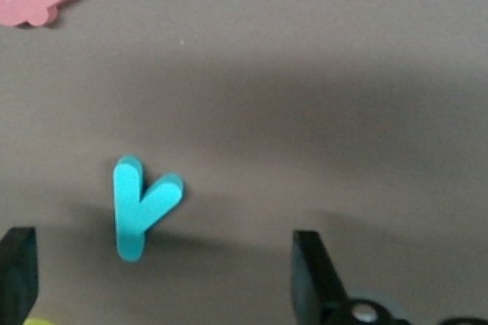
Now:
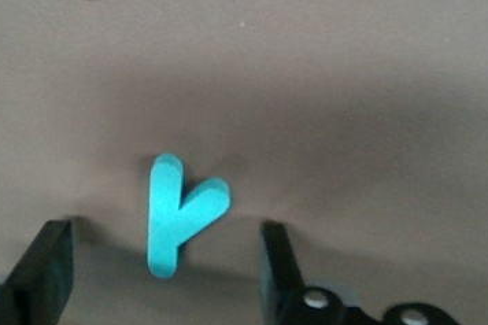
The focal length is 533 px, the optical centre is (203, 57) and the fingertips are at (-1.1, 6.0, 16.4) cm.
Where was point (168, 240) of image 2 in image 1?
[133, 227]
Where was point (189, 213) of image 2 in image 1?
[149, 204]
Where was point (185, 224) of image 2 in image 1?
[147, 213]
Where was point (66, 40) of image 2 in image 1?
[34, 64]
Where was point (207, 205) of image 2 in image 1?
[165, 196]
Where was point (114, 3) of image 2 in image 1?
[72, 31]
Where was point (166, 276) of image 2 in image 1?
[134, 258]
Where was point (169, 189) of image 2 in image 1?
[130, 187]
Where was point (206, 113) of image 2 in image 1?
[159, 118]
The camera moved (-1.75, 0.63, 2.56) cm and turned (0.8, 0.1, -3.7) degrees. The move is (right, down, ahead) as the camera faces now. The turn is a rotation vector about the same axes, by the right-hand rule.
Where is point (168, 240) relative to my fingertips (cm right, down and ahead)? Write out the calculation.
Same point in image 1: (133, 227)
Lens distortion: small
With the camera's turn undone = (133, 227) rotated by (-0.8, -0.1, 3.7) degrees = (121, 230)
Shift in x = 121 - 168 = -47 px
Pixels from centre = 121 - 203 = -82 px
Depth = (focal length * move right - pixels from centre * move ahead) / shift = (533 * (-1.75) - (-82) * 2.56) / (-47) = (-932.75 - (-209.92)) / (-47) = -722.83 / (-47) = 15.4 cm
Right of the camera = (x - centre x) * depth / focal length = (168 - 203) * 15.4 / 533 = -1.0 cm
Down from the camera = (y - centre y) * depth / focal length = (240 - 57) * 15.4 / 533 = 5.3 cm
Offset = (right, down, depth) - fingertips = (-1.0, 5.3, 15.4) - (-1.1, 6.0, 16.4) = (0.1, -0.7, -1.0) cm
Between the fingers? yes
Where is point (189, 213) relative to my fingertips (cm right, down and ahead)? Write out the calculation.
Same point in image 1: (149, 204)
Lens distortion: small
With the camera's turn undone = (149, 204) rotated by (-0.8, -0.1, 3.7) degrees = (138, 208)
Shift in x = 138 - 189 = -51 px
Pixels from centre = 138 - 203 = -65 px
Depth = (focal length * move right - pixels from centre * move ahead) / shift = (533 * (-1.75) - (-65) * 2.56) / (-51) = (-932.75 - (-166.4)) / (-51) = -766.35 / (-51) = 15.0 cm
Right of the camera = (x - centre x) * depth / focal length = (189 - 203) * 15.0 / 533 = -0.4 cm
Down from the camera = (y - centre y) * depth / focal length = (213 - 57) * 15.0 / 533 = 4.4 cm
Offset = (right, down, depth) - fingertips = (-0.4, 4.4, 15.0) - (-1.1, 6.0, 16.4) = (0.7, -1.6, -1.4) cm
Between the fingers? maybe
